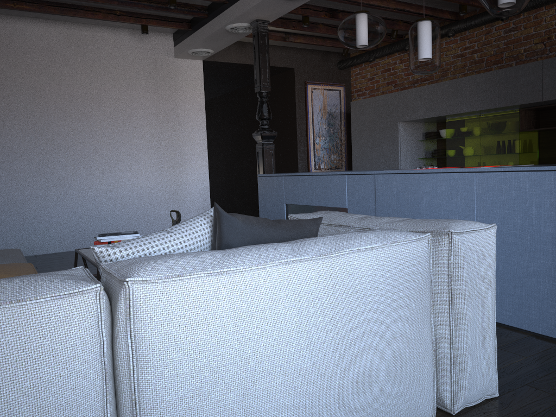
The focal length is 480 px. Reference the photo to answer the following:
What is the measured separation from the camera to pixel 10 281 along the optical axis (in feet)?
3.48

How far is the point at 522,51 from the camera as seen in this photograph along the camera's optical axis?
5.43 m

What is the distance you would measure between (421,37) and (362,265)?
6.96 feet

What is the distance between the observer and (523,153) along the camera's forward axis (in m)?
5.21

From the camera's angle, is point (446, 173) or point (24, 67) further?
point (24, 67)

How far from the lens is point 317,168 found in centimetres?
764

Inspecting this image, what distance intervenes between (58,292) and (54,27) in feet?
18.3

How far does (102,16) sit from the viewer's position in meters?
5.29

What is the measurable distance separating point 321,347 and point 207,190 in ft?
18.3

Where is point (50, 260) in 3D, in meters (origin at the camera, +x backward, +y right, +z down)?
(-5.22, -2.47, 0.53)

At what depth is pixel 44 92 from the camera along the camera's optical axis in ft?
18.5

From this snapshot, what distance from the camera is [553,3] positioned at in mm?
4910

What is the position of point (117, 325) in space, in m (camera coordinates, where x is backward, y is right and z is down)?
(-1.12, -0.37, 0.26)

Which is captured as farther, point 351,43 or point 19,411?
point 351,43

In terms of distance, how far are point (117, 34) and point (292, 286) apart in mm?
5667

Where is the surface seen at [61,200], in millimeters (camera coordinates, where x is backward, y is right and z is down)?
(-5782, -2598, -139)

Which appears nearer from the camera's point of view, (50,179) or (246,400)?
(246,400)

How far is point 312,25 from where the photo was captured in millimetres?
6102

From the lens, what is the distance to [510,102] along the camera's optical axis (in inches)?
191

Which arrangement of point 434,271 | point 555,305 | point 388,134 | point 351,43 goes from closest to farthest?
point 434,271 < point 555,305 < point 351,43 < point 388,134

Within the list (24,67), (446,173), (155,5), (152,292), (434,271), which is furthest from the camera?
(24,67)

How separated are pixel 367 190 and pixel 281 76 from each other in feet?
15.8

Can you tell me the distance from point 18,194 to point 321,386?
5.28 meters
